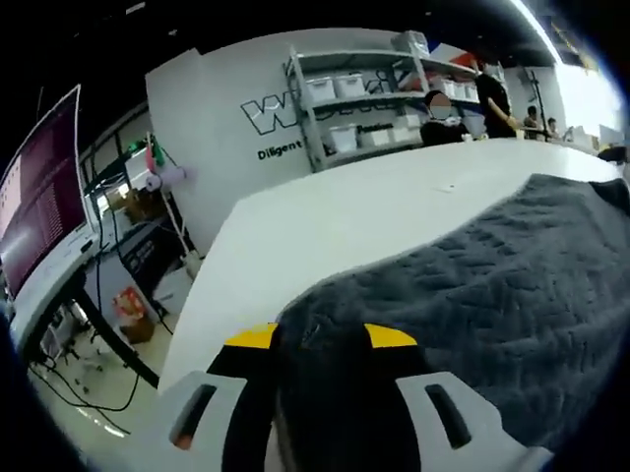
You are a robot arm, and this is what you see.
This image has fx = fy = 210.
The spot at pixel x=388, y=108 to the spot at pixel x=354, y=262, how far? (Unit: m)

3.05 m

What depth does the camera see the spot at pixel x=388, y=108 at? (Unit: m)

2.46 m

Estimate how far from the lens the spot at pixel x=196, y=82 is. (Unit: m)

1.66 m

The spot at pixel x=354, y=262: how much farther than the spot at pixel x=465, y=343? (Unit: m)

0.13 m

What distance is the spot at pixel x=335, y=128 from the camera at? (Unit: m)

1.96 m

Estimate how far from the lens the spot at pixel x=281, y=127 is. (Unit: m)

2.25 m

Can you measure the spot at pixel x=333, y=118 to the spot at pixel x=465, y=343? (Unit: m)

2.75 m

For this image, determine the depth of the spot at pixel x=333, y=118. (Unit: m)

2.36 m

